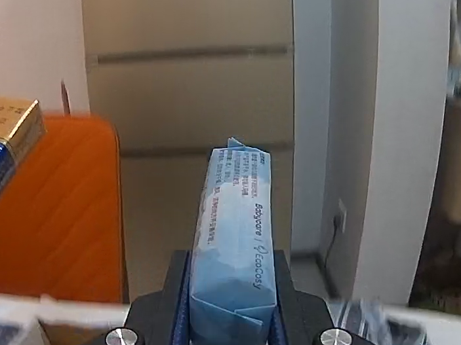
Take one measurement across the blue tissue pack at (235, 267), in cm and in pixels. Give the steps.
True size ≈ 2.1 cm
Endpoints: (189, 267), (273, 267)
Apparent size = 273 − 189 = 84 px
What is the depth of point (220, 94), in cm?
96.3
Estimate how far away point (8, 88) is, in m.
1.421
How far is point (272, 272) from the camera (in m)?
0.097
